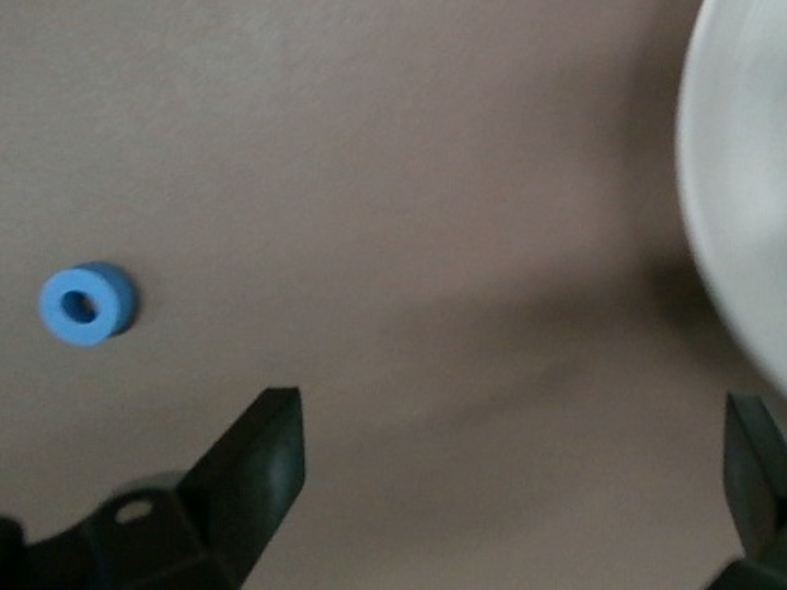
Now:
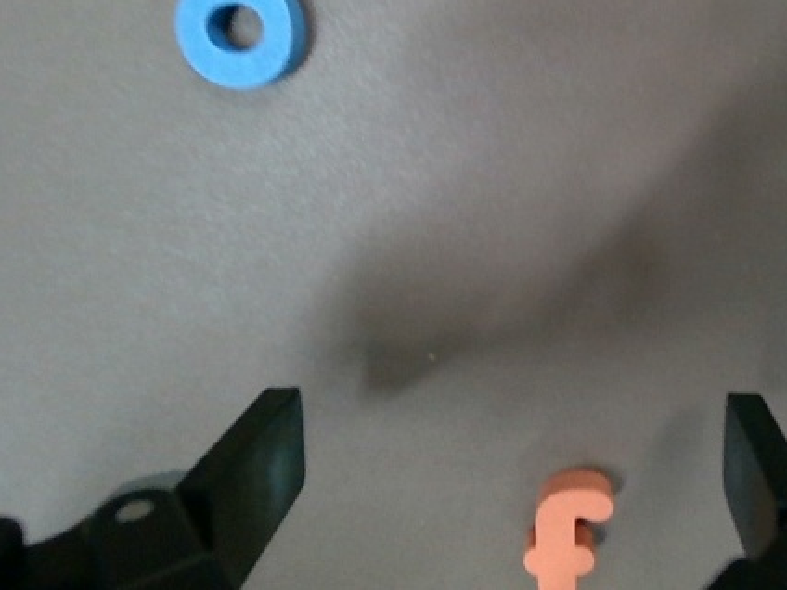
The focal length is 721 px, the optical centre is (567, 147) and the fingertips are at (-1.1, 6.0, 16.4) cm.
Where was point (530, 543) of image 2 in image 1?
out of view
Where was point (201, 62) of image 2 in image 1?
[56, 330]
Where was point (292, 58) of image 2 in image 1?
[121, 322]
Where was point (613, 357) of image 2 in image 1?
out of view
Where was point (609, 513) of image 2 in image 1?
out of view
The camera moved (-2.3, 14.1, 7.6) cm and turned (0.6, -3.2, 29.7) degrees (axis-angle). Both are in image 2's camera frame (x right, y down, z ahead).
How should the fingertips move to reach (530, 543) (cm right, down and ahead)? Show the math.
Same point in image 1: out of view, so can't triangulate
Depth ≈ 17.3 cm
Right of the camera = (x - centre x) * depth / focal length = (530 - 567) * 17.3 / 721 = -0.9 cm
Down from the camera = (y - centre y) * depth / focal length = (543 - 147) * 17.3 / 721 = 9.5 cm
From the fingertips = (right, down, depth) - fingertips = (-0.9, 9.5, 17.3) - (-1.1, 6.0, 16.4) = (0.2, 3.5, 0.9) cm
Between the fingers? no
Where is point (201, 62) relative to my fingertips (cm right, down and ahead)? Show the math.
Same point in image 1: (56, 330)
Lens distortion: small
Without the rotation = (56, 330) rotated by (-0.6, 3.2, -29.7) degrees = (263, 545)
Parallax in y = 545 - 62 = 483 px
Pixels from centre = 545 - 147 = 398 px
Depth = (focal length * move down - pixels from centre * move ahead) / parallax = (721 * 14.1 - 398 * 7.6) / 483 = (10166.1 - 3024.8) / 483 = 7141.3 / 483 = 14.8 cm
Right of the camera = (x - centre x) * depth / focal length = (201 - 567) * 14.8 / 721 = -7.5 cm
Down from the camera = (y - centre y) * depth / focal length = (62 - 147) * 14.8 / 721 = -1.7 cm
From the fingertips = (right, down, depth) - fingertips = (-7.5, -1.7, 14.8) - (-1.1, 6.0, 16.4) = (-6.4, -7.7, -1.6) cm
Between the fingers? no
